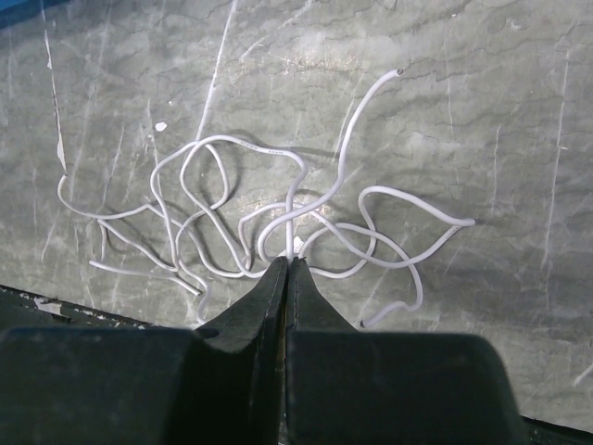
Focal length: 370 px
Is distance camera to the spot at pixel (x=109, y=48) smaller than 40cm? yes
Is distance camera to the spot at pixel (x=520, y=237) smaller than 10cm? no
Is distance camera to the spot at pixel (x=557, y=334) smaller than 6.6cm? no
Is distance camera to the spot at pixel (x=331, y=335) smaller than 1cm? no
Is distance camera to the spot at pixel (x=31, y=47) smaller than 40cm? yes
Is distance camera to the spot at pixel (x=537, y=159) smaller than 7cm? no
